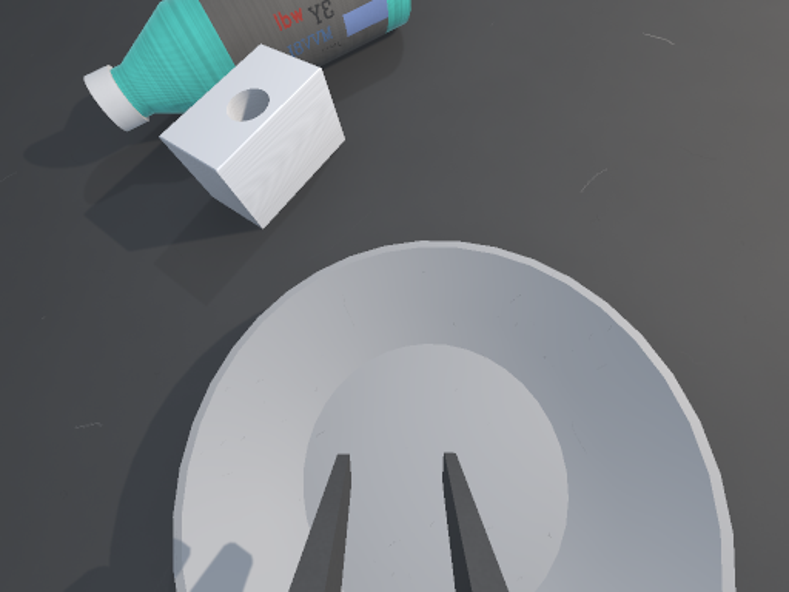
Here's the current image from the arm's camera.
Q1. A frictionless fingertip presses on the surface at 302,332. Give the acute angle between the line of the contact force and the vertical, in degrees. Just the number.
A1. 35

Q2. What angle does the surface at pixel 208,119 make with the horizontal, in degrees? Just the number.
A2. 0

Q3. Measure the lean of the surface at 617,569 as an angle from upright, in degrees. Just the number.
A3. 55

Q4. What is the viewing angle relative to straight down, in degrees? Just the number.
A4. 25

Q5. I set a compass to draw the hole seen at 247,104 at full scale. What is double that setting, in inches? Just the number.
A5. 0.8

